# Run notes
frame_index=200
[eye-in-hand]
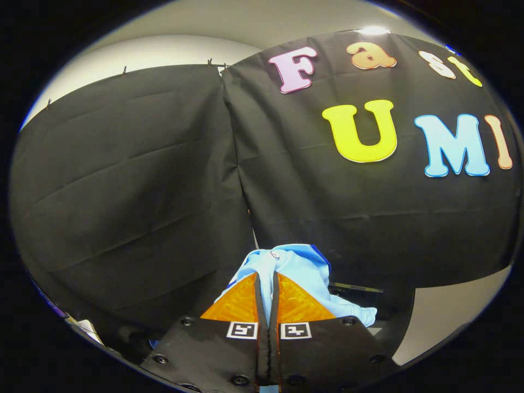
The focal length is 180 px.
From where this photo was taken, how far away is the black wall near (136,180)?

63.8 centimetres

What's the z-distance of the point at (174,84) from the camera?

73.5 centimetres

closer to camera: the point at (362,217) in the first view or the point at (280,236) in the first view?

the point at (362,217) in the first view

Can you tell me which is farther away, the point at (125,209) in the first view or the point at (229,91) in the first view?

the point at (229,91) in the first view

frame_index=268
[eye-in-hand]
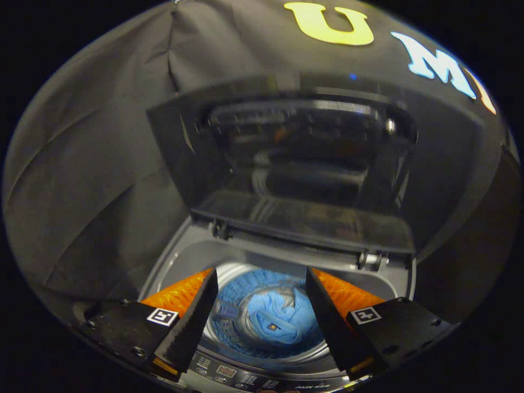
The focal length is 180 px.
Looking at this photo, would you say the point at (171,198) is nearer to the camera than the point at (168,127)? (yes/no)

no

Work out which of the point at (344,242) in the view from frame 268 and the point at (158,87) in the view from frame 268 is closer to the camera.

the point at (344,242) in the view from frame 268

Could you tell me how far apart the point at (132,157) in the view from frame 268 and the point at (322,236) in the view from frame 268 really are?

64.2 centimetres

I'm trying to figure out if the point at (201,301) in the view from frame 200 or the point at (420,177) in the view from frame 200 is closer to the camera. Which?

the point at (420,177) in the view from frame 200

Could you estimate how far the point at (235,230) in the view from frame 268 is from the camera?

28.1 centimetres

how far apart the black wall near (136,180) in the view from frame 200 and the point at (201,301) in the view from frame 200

80.0 centimetres

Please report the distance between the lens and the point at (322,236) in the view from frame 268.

22.7 centimetres

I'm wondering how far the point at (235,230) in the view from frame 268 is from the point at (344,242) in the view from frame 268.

16.7 centimetres

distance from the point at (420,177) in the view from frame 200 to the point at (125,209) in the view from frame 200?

126.4 centimetres

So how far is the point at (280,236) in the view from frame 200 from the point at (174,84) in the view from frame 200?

119.3 centimetres

